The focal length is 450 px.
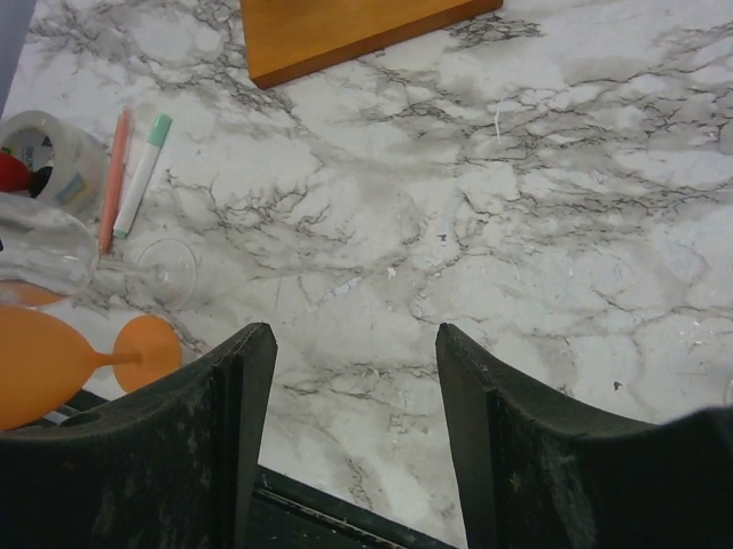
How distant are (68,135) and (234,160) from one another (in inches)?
6.37

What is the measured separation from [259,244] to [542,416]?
33.6cm

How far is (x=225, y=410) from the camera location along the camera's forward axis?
101 mm

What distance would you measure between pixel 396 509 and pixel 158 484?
0.960 ft

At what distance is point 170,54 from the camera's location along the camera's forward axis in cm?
43.5

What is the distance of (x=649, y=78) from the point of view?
12.11 inches

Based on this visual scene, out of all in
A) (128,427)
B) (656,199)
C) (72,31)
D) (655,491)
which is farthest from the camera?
(72,31)

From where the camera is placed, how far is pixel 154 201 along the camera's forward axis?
0.42 meters

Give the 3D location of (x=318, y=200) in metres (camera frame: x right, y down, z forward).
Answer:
(-0.042, -0.063, 0.370)

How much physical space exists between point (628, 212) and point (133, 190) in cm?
41.3

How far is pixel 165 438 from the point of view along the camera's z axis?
2.86 inches

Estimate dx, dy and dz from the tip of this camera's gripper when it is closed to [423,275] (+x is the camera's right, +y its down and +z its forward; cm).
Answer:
(4.6, -2.2, 18.9)

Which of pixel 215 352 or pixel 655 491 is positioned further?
pixel 215 352

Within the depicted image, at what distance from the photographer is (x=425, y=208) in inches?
13.50

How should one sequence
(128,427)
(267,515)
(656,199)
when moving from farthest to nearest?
(267,515) > (656,199) > (128,427)

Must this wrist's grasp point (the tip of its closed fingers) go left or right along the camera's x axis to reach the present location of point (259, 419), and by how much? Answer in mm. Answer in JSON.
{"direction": "left", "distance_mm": 27}

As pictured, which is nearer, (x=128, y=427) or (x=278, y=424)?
(x=128, y=427)

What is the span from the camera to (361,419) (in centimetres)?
33.9

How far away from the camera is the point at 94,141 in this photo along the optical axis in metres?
0.44

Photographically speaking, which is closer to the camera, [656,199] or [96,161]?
[656,199]

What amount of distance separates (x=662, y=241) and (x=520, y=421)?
286mm

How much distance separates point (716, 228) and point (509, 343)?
0.15 m

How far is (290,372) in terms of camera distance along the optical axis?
0.36 metres

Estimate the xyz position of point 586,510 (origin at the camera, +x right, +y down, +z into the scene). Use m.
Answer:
(0.025, 0.027, 0.051)

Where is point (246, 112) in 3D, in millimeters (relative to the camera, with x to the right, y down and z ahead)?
(-110, -148, 401)

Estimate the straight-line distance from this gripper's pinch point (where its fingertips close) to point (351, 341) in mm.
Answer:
202

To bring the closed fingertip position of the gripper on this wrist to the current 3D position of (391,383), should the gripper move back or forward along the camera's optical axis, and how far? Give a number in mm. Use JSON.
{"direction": "forward", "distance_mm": 187}
